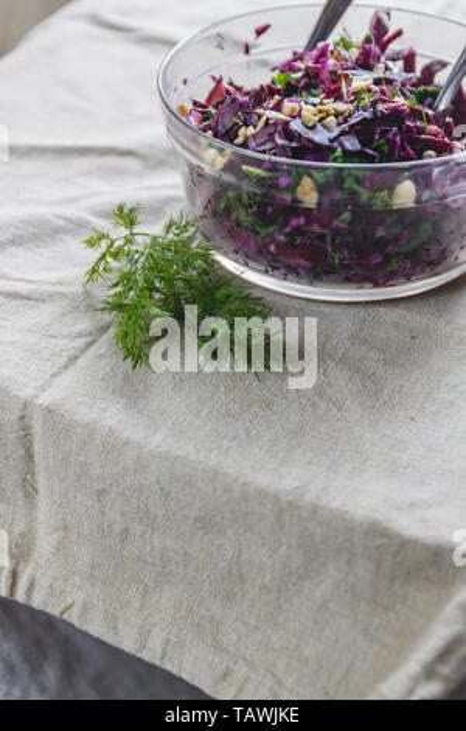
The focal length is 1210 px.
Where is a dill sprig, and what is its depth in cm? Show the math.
Pixel: (162, 280)
Edge pixels: (84, 243), (267, 316)
Apparent span = √((267 − 84)² + (316 − 243)²) = 197 px
True span ≈ 10.0 cm
Depth = focal length × true span ÷ apparent span = 1210 × 10.0 ÷ 197 = 61.4 cm
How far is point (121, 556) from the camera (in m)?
0.59
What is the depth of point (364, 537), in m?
0.53
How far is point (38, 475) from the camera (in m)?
0.60
